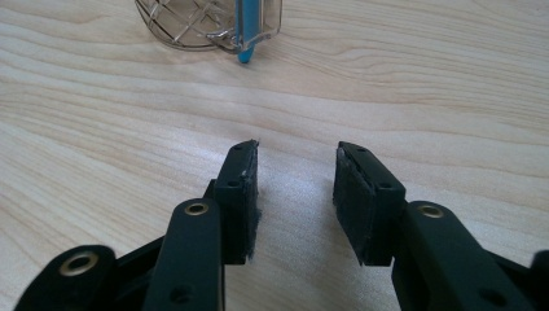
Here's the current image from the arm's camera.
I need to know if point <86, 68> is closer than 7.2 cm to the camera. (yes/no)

No

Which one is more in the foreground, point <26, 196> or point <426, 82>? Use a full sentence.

The nearer to the camera, of point <26, 196> and point <426, 82>, is point <26, 196>.

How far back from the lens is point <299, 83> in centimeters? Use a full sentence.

The camera is separated from point <299, 83> by 14.1 cm.

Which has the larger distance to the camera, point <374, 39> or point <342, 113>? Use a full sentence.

In this photo, of point <374, 39> and point <342, 113>, the more distant one is point <374, 39>.

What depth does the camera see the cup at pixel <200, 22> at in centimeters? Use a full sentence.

Relative to the camera, the cup at pixel <200, 22> sits at a depth of 14.0 cm.

